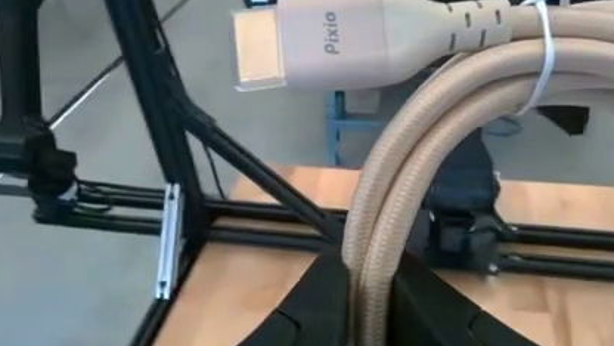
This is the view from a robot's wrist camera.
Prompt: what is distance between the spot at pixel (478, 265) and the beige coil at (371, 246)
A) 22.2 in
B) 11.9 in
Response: A)

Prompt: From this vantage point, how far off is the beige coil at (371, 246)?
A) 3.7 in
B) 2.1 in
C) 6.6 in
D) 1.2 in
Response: A)

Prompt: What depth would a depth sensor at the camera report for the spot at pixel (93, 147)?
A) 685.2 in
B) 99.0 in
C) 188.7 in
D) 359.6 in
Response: B)

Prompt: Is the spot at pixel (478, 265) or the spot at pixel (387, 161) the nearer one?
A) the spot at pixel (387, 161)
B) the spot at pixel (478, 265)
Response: A)

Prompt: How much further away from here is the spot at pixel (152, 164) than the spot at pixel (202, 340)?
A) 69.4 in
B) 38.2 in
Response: A)

